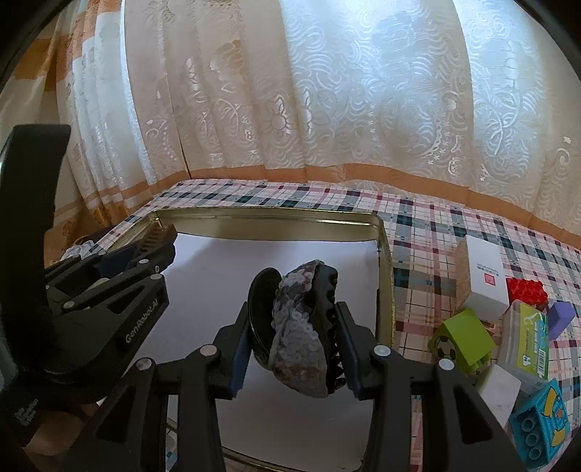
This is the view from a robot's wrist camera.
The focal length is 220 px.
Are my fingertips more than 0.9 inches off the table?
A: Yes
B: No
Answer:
A
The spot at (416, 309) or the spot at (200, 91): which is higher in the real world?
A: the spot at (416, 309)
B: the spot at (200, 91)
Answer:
B
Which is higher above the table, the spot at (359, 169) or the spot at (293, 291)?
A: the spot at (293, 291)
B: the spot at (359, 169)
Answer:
A
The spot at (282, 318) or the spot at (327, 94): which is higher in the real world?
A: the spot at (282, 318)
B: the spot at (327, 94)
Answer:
B
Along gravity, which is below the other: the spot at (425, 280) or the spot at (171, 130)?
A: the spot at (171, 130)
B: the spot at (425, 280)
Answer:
B
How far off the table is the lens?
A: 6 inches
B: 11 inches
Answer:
A
